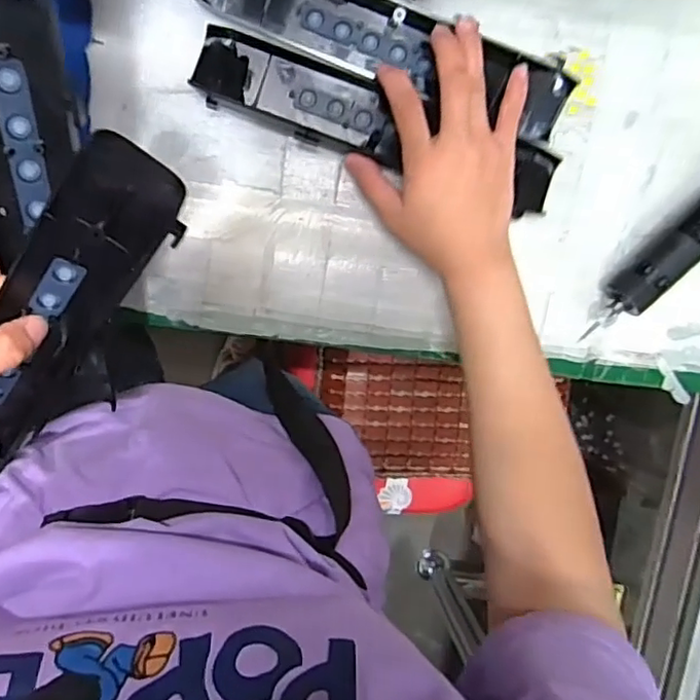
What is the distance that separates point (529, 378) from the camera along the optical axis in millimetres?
435

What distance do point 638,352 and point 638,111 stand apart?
186 millimetres

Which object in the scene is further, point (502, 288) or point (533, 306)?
point (533, 306)

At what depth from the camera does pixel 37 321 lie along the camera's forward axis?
32.4 cm

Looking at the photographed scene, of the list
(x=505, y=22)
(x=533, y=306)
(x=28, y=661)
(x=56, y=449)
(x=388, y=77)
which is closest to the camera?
(x=28, y=661)

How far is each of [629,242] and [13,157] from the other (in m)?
0.45

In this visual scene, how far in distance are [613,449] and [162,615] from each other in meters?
1.04

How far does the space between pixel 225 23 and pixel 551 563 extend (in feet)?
1.39

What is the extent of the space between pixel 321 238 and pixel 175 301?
0.12m

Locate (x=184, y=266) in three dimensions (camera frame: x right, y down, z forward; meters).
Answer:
(-0.132, -0.065, 0.482)

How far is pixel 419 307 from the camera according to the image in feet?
1.69

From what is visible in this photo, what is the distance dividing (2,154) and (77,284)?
0.239ft

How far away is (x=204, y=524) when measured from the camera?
12.89 inches

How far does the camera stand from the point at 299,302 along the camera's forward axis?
0.51 meters

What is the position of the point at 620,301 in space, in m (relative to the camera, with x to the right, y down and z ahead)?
(0.202, -0.037, 0.512)

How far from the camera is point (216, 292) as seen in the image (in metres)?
0.49

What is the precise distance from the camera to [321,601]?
277 mm

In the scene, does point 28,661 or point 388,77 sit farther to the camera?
point 388,77

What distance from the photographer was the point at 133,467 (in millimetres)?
360

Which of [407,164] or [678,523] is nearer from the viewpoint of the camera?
[407,164]

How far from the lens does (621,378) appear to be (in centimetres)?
55.0

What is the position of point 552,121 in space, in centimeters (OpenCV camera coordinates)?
(14.7, -17.1, 49.6)

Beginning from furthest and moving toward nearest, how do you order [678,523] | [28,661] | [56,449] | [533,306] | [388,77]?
[678,523] → [533,306] → [388,77] → [56,449] → [28,661]
